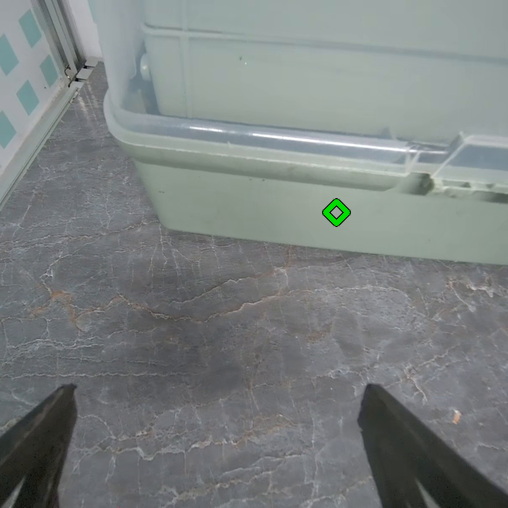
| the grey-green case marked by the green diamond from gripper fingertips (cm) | 14.5 |
